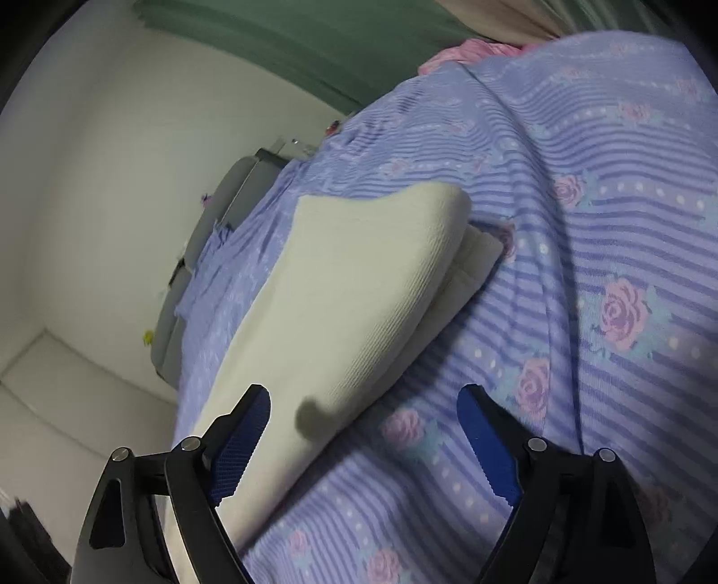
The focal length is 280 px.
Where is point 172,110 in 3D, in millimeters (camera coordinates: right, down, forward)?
(-1471, -1534, 1356)

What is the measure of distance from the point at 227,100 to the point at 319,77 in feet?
2.592

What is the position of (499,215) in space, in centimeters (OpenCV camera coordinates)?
(6.7, -4.5, 11.8)

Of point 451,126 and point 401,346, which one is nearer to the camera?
point 401,346

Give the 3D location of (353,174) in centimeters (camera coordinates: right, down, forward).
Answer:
(-1.0, -16.2, 30.9)

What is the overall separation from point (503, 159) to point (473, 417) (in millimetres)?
132

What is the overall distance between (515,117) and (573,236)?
0.112 m

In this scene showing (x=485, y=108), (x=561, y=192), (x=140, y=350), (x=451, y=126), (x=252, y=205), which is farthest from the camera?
(x=140, y=350)

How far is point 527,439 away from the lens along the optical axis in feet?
0.211

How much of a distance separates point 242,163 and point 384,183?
5.964 feet

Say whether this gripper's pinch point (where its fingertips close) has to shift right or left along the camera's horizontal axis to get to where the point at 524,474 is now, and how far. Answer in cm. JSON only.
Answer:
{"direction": "right", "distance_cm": 4.2}

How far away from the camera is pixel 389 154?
25.2 centimetres

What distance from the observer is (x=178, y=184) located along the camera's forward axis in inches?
63.76

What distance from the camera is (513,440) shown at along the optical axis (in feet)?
0.213

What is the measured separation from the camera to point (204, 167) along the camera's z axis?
1.649 meters

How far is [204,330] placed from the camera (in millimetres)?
1329

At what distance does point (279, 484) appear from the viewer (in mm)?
139

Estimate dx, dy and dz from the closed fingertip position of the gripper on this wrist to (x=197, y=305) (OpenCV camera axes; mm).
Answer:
(-972, -48, 1304)

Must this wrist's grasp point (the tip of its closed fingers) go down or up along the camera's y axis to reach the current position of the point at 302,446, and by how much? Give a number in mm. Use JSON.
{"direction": "down", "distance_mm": 38}

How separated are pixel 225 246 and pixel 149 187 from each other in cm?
107.4

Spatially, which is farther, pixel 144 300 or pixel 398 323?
pixel 144 300

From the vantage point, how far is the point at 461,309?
122 millimetres

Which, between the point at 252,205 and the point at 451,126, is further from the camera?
the point at 252,205

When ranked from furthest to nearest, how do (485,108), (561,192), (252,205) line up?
(252,205) > (485,108) > (561,192)

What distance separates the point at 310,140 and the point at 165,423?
8.827ft

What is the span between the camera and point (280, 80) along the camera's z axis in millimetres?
1535

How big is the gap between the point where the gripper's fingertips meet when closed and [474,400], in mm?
58
